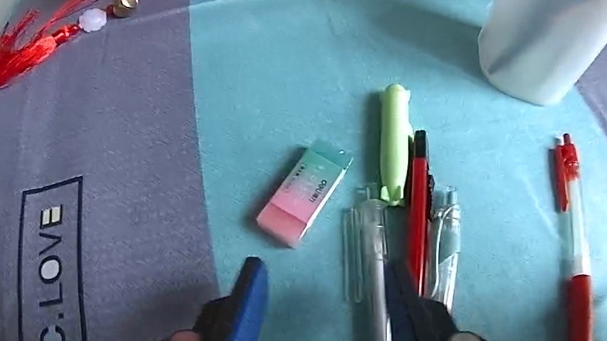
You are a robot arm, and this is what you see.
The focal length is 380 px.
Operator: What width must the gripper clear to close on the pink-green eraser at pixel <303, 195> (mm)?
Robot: 20 mm
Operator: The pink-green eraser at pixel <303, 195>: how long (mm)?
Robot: 47 mm
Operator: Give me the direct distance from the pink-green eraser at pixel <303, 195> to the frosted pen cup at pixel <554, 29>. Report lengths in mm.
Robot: 156 mm
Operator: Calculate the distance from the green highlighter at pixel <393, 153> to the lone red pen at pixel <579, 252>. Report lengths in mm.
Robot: 114 mm
